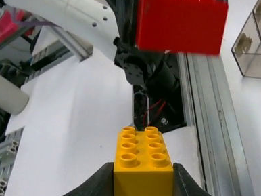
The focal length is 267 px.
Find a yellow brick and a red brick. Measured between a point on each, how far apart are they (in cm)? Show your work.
Yellow brick: pixel (144, 163), depth ~ 14.1 cm
Red brick: pixel (182, 18), depth ~ 9.4 cm
Difference in the image plane ~ 5.9 cm
Depth difference = 14.1 - 9.4 = 4.7 cm
Distance = sqrt(difference in the image plane**2 + depth difference**2) = sqrt(5.9**2 + 4.7**2) = 7.5 cm
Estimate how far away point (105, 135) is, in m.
0.56
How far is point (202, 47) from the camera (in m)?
0.10
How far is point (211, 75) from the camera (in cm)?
50.0
